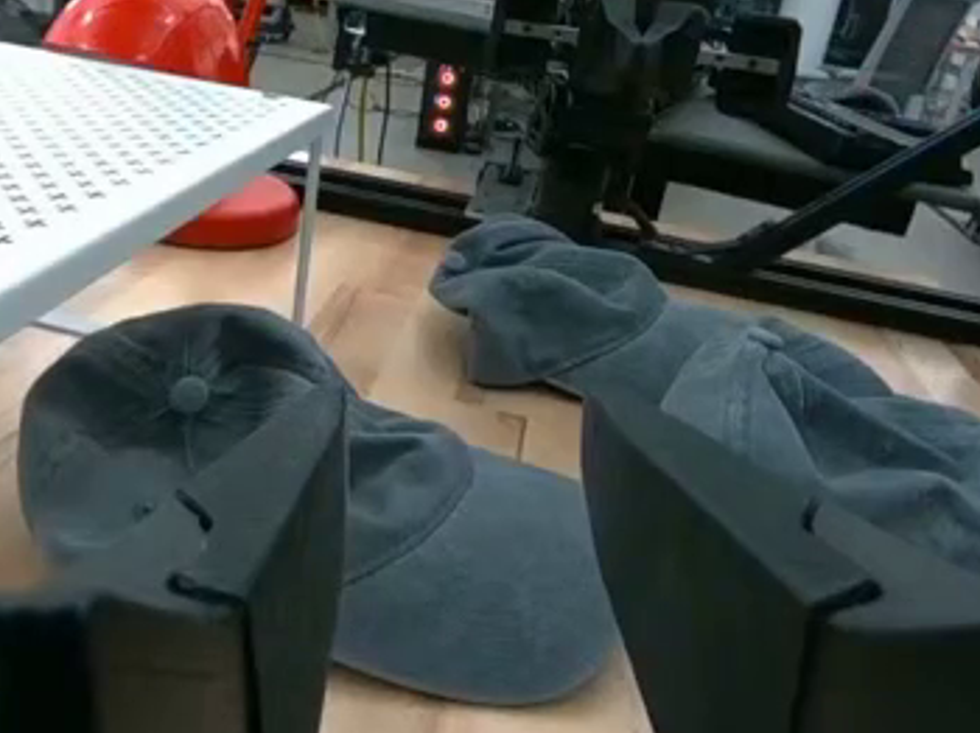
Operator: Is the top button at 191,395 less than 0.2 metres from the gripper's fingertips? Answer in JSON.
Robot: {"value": false}
